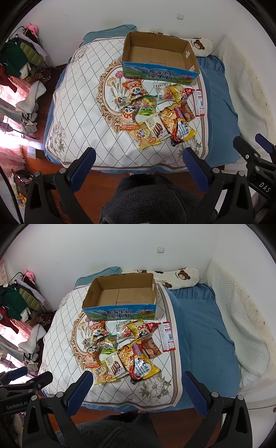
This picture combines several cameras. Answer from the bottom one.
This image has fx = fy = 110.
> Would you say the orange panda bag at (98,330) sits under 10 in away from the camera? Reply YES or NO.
NO
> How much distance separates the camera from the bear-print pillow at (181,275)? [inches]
39.1 in
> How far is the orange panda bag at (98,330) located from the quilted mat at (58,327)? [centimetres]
29.1 cm
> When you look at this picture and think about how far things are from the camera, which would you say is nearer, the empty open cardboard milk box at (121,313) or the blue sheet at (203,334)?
The empty open cardboard milk box
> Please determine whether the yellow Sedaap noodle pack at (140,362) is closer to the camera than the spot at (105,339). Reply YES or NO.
YES
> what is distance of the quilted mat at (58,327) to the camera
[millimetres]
499 mm
